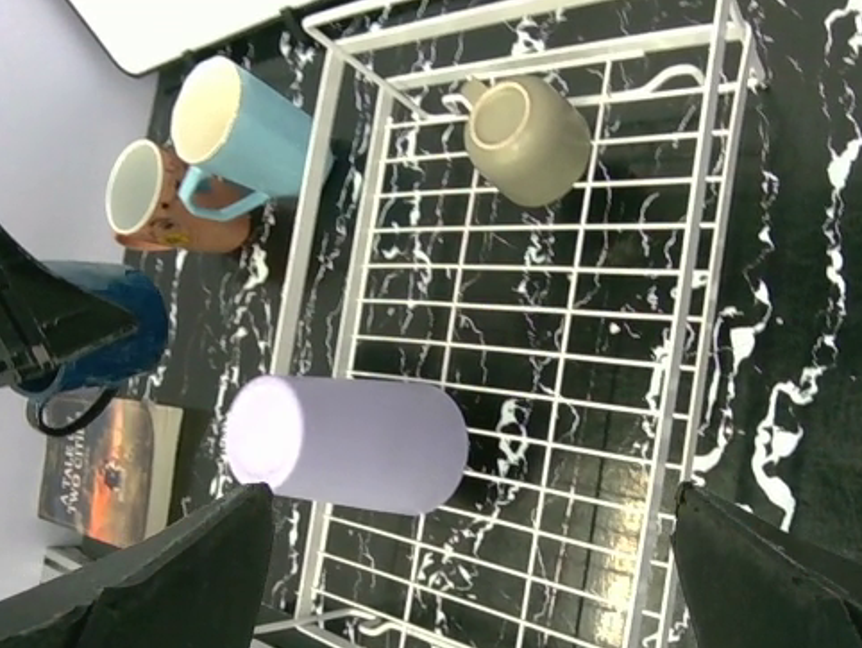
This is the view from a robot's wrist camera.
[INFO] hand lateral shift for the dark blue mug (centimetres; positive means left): 24.6
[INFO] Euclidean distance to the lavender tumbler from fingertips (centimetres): 23.3
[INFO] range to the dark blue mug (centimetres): 46.1
